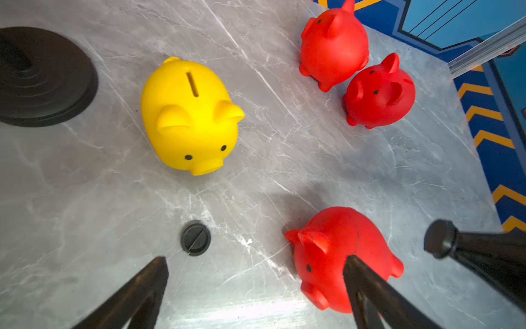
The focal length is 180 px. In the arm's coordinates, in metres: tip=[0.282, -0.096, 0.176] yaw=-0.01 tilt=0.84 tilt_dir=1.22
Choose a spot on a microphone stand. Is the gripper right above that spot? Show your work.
Microphone stand: at (43, 76)
Where the gripper would land: (213, 241)
Offset right in the image ≈ -0.201 m
Offset up in the image ≈ 0.166 m
Image right, in the arm's axes = (cos(yaw), sin(yaw)) = (cos(-0.01), sin(-0.01)) = (1.000, -0.010)
Image up, in the arm's axes = (-sin(yaw), cos(yaw)) = (0.010, 1.000)
Move = offset right · image right + offset up · image up = -0.201 · (1.000, -0.010) + 0.166 · (0.010, 1.000) = (-0.199, 0.168) m
Target = tip + move = (0.282, -0.096) + (-0.199, 0.168) = (0.083, 0.072) m
Length of the move = √((-0.199)² + 0.168²) = 0.260 m
Lined up (within 0.02 m)? 0.260 ≥ 0.02, so no
